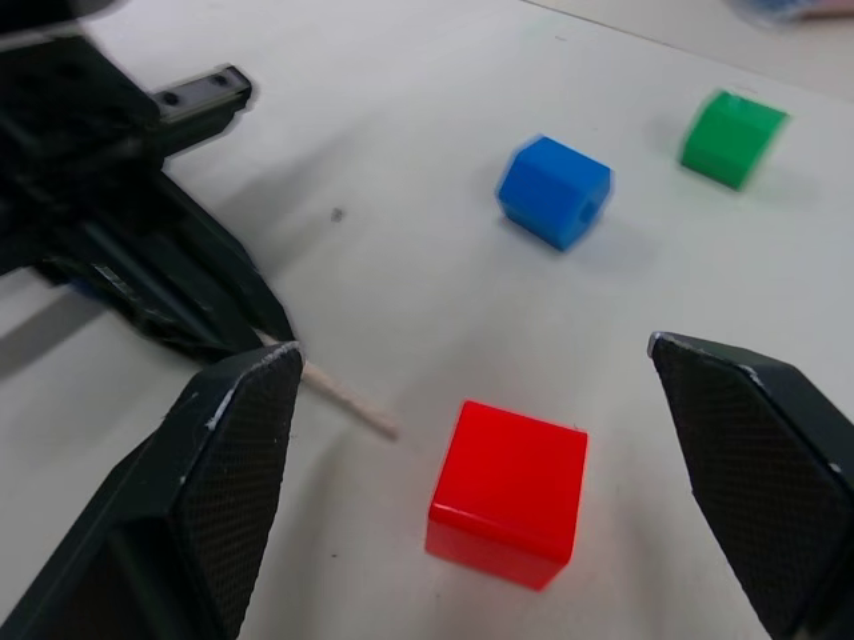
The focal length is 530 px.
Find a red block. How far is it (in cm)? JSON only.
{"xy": [502, 519], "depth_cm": 10.1}
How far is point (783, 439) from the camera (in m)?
0.064
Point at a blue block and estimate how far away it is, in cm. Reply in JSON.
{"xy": [553, 192], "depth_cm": 17.3}
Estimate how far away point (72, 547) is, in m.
0.056
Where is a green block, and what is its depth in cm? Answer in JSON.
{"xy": [727, 140], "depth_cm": 20.5}
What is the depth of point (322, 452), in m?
0.136
